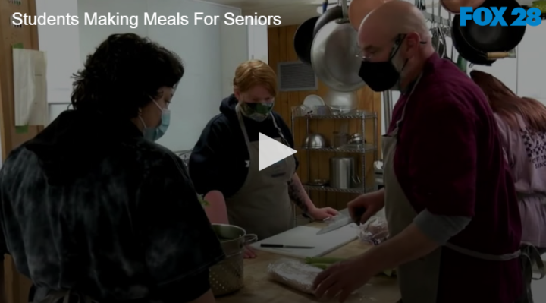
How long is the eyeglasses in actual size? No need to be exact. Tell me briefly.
Estimated 14 cm.
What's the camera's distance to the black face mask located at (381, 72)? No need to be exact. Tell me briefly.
Approximately 201 cm.
